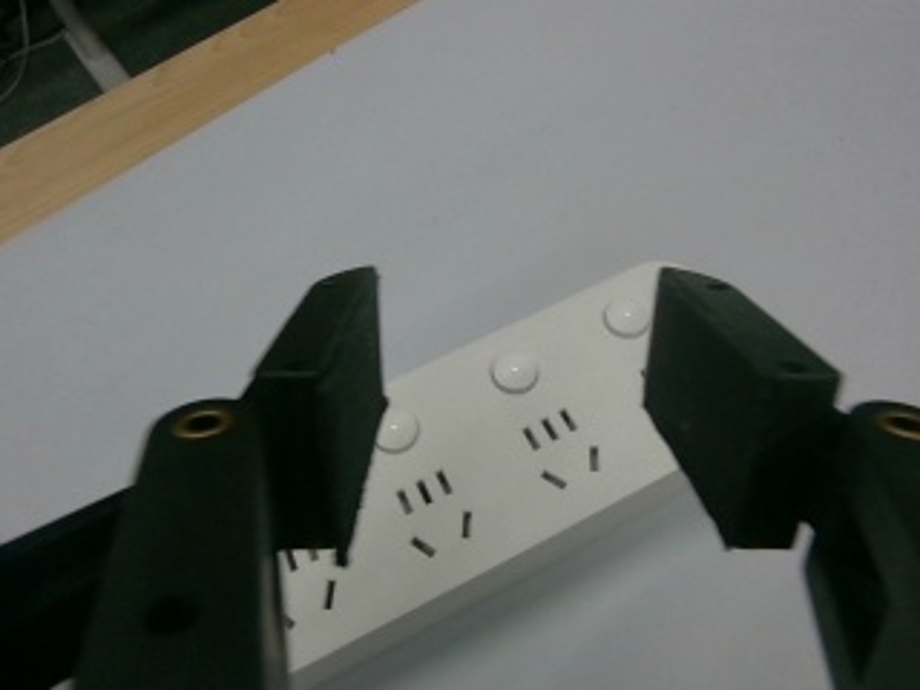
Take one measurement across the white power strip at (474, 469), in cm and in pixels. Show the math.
Real size ≈ 6.9 cm
Opposite edges: (421, 370), (528, 570)
Size in the image = √((528 - 421)² + (570 - 370)²) = 227 px
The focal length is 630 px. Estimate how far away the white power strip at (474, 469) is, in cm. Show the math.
Depth = focal length × real size / size in the image = 630 × 6.9 / 227 = 19.1 cm
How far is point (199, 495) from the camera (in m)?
0.06
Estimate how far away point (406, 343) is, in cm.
24.7
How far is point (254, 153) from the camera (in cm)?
30.7
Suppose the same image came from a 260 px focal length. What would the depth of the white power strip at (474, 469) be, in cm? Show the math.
Depth = focal length × real size / size in the image = 260 × 6.9 / 227 = 7.9 cm
